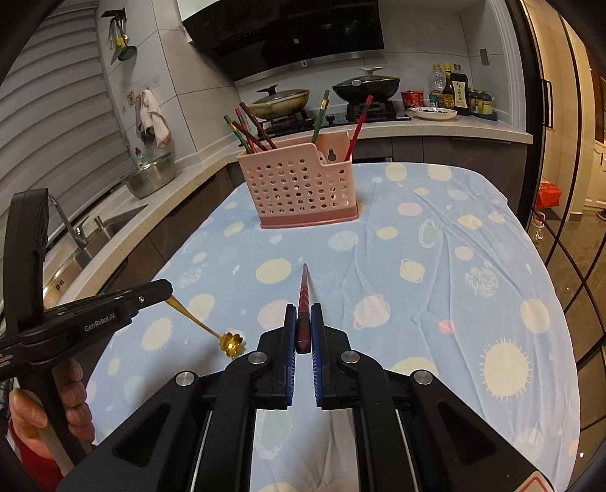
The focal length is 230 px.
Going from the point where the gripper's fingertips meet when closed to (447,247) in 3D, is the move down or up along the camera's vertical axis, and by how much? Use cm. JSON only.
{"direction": "up", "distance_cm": 4.6}

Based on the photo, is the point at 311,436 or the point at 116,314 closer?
the point at 116,314

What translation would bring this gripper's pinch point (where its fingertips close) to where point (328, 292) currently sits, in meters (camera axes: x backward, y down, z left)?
(-0.158, 0.011, -0.029)

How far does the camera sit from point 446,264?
0.271 m

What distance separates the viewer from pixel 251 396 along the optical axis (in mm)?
61

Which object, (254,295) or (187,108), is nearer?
(254,295)

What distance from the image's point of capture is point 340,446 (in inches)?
5.81

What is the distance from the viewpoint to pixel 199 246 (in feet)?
1.475

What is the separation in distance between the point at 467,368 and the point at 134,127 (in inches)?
58.03

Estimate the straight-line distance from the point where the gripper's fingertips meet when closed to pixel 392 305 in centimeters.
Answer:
15.7

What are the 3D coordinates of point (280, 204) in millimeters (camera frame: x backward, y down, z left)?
(-406, -88, 42)

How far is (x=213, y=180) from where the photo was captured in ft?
2.803

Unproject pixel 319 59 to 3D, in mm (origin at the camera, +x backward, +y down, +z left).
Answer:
(-950, -1060, -80)

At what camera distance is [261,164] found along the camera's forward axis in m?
0.357

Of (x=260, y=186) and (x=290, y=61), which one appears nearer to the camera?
(x=260, y=186)

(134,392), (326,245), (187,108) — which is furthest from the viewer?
(187,108)

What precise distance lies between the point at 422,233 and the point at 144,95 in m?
1.223

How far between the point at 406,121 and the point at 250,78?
3.156 ft

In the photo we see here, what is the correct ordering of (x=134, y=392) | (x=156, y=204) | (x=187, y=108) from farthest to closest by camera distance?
1. (x=187, y=108)
2. (x=156, y=204)
3. (x=134, y=392)

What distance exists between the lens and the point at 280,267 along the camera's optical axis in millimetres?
344

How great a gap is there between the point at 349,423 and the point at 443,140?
2.929 feet

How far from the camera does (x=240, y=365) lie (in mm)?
72

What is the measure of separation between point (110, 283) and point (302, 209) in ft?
1.647

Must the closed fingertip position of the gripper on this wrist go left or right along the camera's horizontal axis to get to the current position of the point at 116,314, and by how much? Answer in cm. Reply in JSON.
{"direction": "left", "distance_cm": 11.9}

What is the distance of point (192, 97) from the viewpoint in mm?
835

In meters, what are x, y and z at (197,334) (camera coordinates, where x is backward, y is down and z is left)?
(-0.276, 0.106, 0.142)

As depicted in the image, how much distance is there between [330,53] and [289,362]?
4.568 ft
